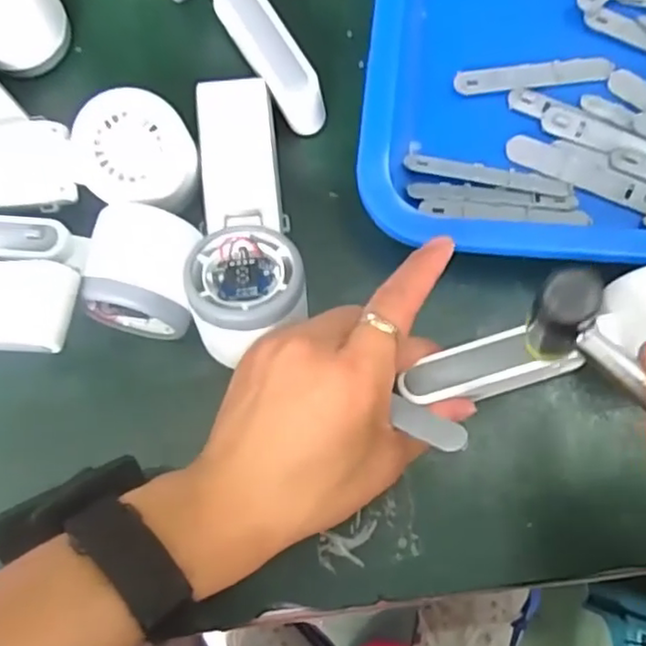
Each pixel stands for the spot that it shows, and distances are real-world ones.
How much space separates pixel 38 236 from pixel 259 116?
0.446 feet

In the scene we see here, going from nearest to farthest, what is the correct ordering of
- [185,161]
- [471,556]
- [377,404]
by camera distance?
[377,404]
[471,556]
[185,161]

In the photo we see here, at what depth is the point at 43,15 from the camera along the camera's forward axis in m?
0.393

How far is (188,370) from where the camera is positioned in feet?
1.217

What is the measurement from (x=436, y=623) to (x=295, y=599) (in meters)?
0.297

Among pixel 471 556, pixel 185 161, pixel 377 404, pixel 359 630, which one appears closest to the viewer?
pixel 377 404

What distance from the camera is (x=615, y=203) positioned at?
0.367 m

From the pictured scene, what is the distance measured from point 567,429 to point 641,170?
153mm

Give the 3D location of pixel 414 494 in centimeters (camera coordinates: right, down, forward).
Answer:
(4.9, 9.2, 32.7)

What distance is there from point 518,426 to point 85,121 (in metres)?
0.273

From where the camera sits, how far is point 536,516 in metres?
0.319

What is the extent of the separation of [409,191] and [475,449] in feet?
0.499

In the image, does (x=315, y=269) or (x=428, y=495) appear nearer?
(x=428, y=495)

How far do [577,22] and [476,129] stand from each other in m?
0.095

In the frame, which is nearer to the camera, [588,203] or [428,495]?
[428,495]

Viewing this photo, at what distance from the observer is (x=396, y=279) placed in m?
0.284

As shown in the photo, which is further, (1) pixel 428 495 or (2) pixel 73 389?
(2) pixel 73 389

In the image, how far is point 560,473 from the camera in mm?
326

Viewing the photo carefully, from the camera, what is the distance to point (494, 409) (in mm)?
342

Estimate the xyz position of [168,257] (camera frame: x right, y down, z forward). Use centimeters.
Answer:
(-7.4, -2.9, 31.8)

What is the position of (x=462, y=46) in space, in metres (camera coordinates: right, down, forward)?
(0.086, -0.165, 0.411)

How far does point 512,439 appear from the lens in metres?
0.335

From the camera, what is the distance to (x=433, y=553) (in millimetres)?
316
